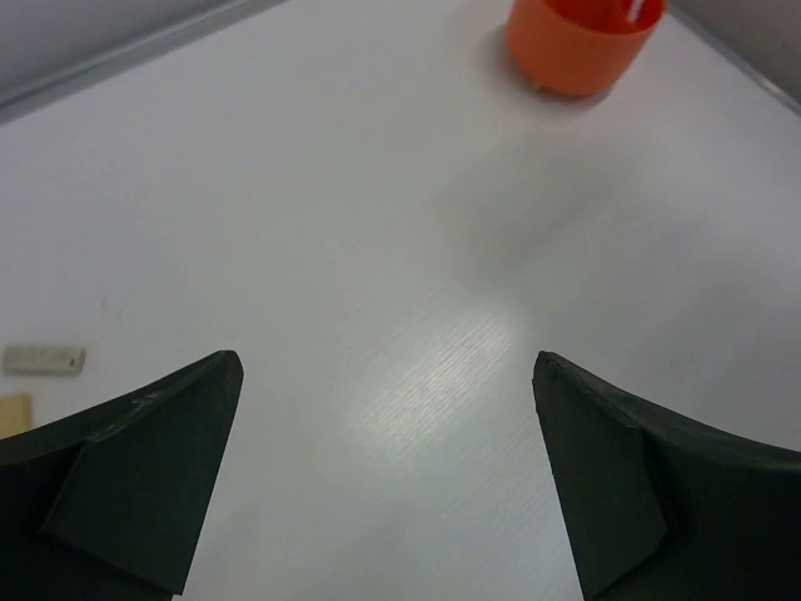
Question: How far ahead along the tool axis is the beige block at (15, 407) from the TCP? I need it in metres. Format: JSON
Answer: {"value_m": 0.084}

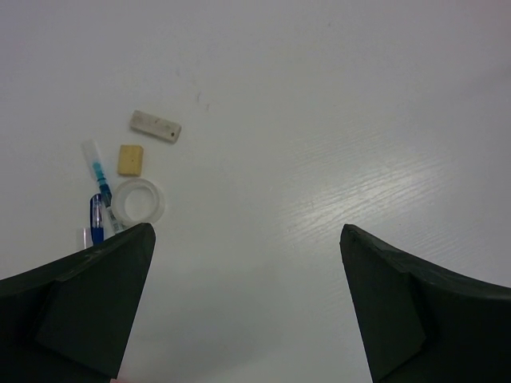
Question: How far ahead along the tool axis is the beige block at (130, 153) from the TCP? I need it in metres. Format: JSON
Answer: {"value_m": 0.164}

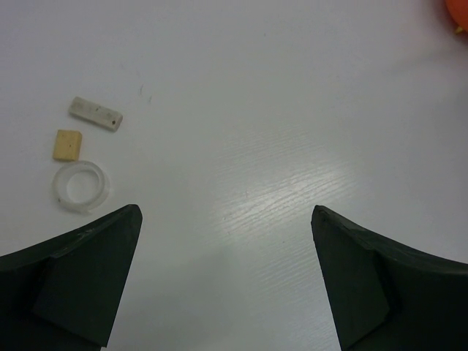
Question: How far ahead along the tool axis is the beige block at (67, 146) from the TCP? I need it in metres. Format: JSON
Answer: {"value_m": 0.134}

